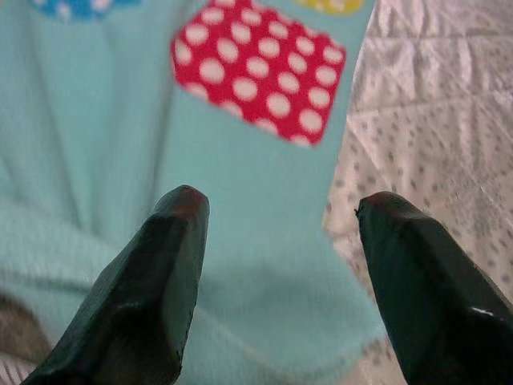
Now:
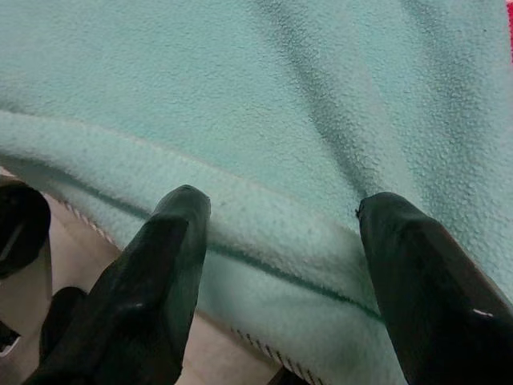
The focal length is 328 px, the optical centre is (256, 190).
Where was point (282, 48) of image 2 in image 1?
out of view
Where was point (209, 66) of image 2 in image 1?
out of view
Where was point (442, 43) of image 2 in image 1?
[112, 59]
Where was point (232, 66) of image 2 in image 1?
out of view
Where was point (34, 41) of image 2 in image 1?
out of view
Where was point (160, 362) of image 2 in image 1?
on the gripper
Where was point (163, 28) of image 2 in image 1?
out of view
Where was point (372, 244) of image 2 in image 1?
on the gripper
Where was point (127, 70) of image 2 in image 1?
out of view
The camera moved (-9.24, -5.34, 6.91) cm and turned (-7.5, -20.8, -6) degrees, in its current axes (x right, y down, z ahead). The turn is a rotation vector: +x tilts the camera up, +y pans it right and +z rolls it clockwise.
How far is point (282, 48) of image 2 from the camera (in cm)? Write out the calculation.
Match in image 1: out of view, so can't triangulate
Depth by eye ≈ 15.5 cm
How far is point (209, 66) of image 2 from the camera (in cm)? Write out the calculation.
Match in image 1: out of view, so can't triangulate
Depth by eye ≈ 15.3 cm
